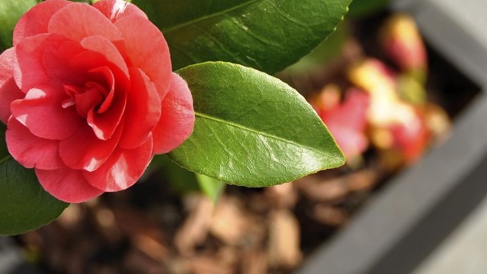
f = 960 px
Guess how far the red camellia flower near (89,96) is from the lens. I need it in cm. 29.6
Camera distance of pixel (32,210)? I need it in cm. 31.2
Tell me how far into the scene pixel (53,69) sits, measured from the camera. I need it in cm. 29.7
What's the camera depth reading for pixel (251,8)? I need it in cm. 32.1
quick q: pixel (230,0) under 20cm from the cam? no
